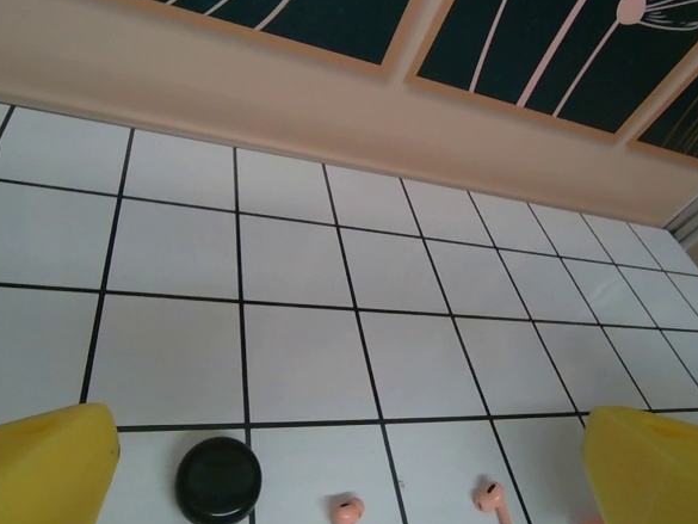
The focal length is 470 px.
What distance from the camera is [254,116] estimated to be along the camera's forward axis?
512mm

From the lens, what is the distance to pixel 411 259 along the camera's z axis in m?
0.483

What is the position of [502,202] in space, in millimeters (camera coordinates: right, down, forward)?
(204, -79, 626)

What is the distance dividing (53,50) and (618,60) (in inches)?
23.47

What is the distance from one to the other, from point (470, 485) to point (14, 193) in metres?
0.410

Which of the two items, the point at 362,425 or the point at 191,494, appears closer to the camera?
the point at 191,494

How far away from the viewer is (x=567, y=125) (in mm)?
601

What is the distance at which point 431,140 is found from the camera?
22.81 inches

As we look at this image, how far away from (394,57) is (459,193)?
0.192 meters

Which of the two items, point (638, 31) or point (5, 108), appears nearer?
point (5, 108)

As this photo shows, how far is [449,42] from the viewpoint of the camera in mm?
487

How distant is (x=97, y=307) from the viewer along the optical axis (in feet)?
1.070

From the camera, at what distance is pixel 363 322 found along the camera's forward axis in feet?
1.331

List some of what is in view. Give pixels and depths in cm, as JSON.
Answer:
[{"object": "black round puck", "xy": [220, 481], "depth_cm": 26.7}]

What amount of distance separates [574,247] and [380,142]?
0.954 ft

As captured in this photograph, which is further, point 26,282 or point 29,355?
point 26,282

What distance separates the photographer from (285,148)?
1.794 feet

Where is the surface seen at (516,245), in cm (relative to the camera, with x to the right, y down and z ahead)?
(20.2, -2.0, 57.1)
